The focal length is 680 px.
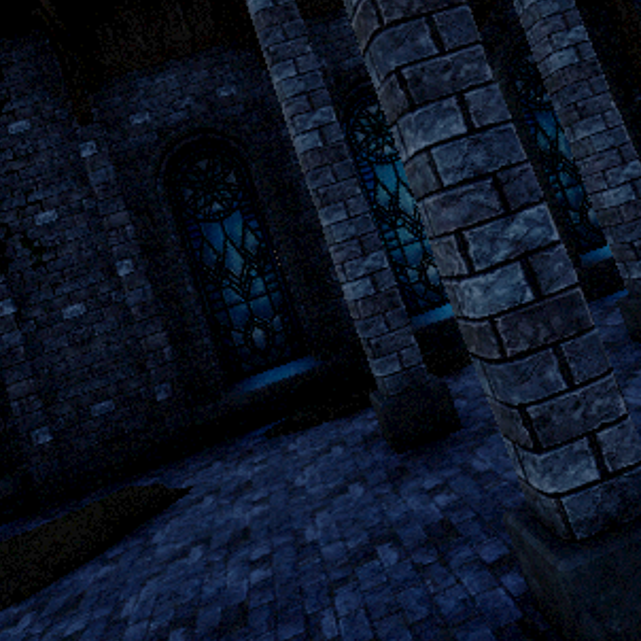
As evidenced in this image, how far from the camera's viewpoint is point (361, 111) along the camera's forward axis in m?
11.1

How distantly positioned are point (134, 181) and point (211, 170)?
1248mm

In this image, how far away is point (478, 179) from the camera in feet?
10.1

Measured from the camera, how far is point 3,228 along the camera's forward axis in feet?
33.7

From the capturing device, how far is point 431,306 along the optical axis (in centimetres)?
1136

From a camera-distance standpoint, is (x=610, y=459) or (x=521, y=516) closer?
(x=610, y=459)

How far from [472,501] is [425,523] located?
38 centimetres

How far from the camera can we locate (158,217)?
33.5ft

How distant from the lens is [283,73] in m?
6.88

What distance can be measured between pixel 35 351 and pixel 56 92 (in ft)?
13.1

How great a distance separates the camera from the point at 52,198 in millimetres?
10319

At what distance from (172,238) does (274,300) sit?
1.91 m

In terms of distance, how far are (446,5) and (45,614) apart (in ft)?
19.5

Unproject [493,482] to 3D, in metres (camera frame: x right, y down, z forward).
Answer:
(1.33, 1.18, 5.61)

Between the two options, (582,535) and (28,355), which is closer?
(582,535)

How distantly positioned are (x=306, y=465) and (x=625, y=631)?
499 centimetres

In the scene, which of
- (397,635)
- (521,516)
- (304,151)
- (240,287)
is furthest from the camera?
(240,287)

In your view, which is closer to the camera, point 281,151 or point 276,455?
point 276,455

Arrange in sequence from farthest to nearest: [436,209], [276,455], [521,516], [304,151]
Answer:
[276,455], [304,151], [521,516], [436,209]

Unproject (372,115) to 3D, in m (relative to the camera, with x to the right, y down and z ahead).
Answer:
(0.88, -3.50, 11.09)

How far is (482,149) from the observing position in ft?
10.1

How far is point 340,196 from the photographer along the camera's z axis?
7015 mm

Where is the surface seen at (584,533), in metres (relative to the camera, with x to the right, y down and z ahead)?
(1.14, 0.88, 3.21)
